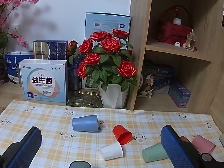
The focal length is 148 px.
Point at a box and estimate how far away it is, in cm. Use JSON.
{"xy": [43, 80], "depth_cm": 77.7}
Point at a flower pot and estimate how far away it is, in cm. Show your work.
Pixel: (113, 94)
Endpoints: (101, 95), (127, 96)
Apparent span = sqrt((127 - 101)**2 + (96 - 95)**2) = 26 px
Real span ~ 13.4 cm
Distance from the camera = focal length * real span / apparent span = 148 * 13.4 / 26 = 76.3 cm
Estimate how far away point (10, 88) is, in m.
0.920
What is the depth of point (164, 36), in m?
0.796
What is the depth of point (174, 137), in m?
0.088
